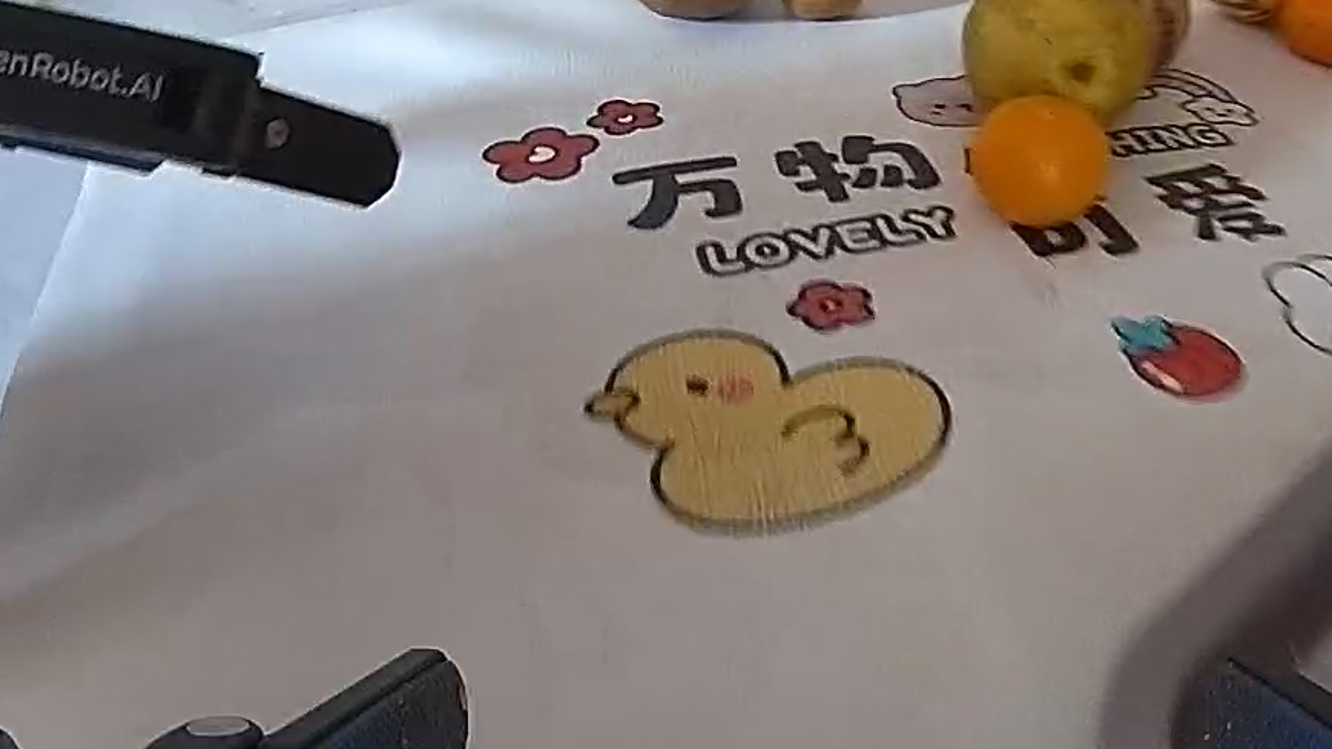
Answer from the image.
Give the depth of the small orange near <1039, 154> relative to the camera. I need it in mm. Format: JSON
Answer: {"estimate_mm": 272}
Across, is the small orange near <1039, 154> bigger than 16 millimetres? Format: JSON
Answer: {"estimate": true}
